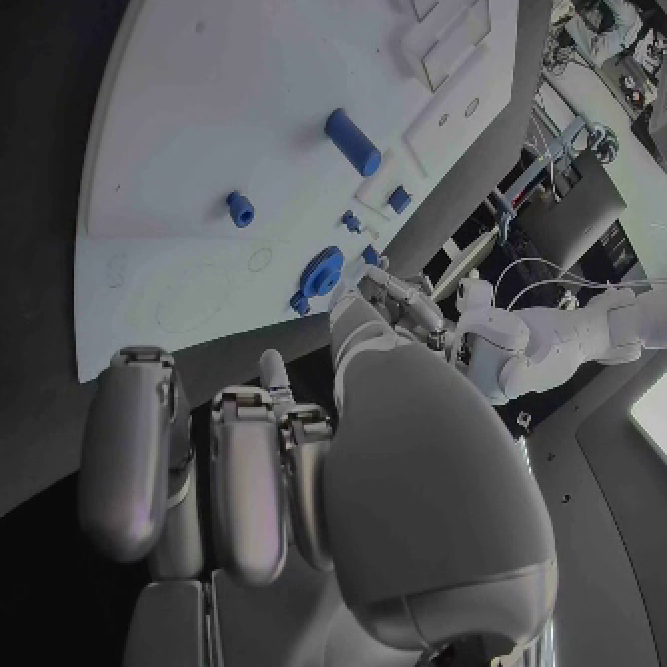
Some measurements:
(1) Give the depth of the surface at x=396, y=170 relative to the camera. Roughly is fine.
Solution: Around 254 mm.
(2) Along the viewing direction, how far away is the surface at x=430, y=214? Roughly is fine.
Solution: Around 451 mm.
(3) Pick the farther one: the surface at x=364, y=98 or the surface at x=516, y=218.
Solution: The surface at x=516, y=218.
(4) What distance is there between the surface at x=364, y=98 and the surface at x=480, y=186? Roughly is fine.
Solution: Around 499 mm.
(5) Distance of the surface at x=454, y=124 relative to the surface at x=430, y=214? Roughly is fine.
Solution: Around 210 mm.
